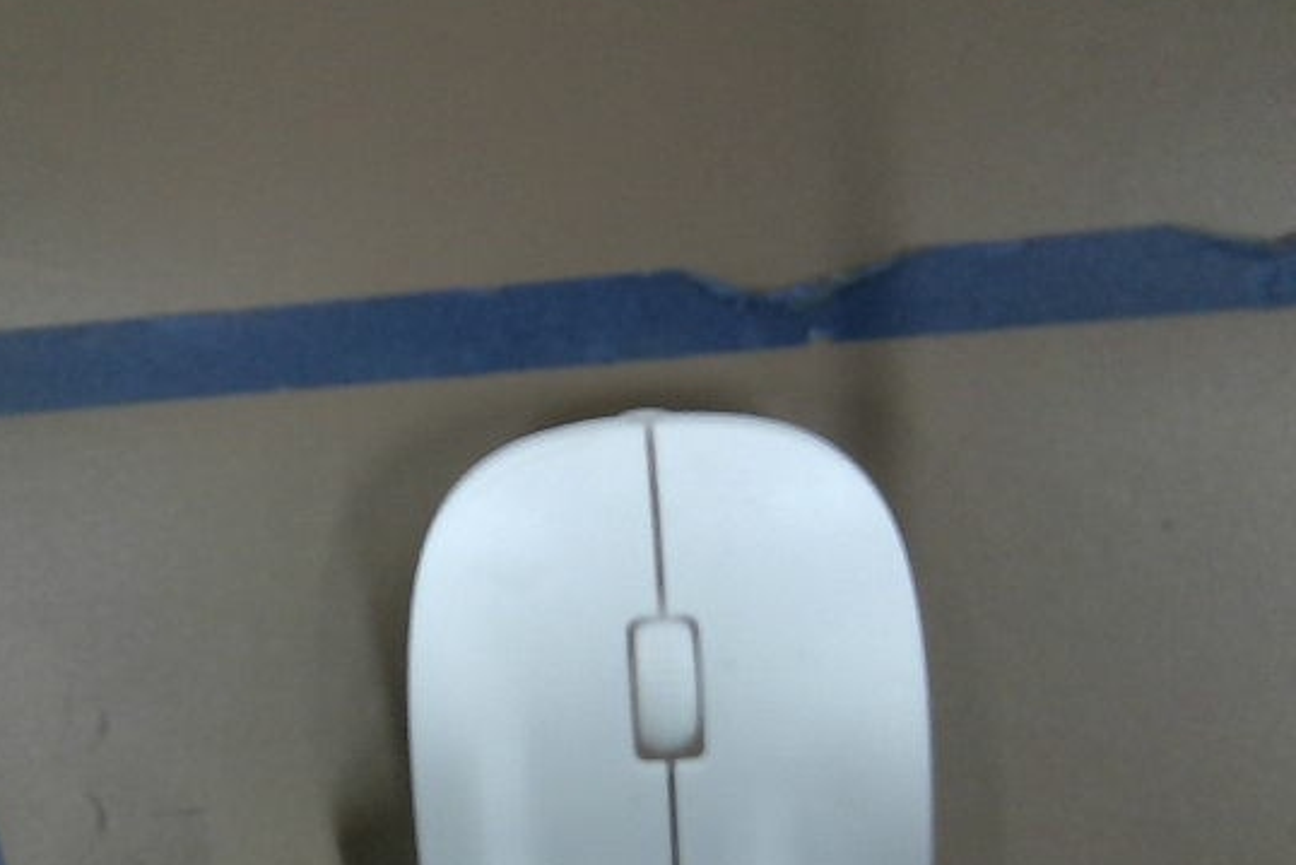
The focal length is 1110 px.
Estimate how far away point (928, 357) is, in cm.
12.8
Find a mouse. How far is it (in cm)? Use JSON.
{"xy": [673, 726], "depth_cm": 11.9}
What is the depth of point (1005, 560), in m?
0.135
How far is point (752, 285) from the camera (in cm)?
12.6
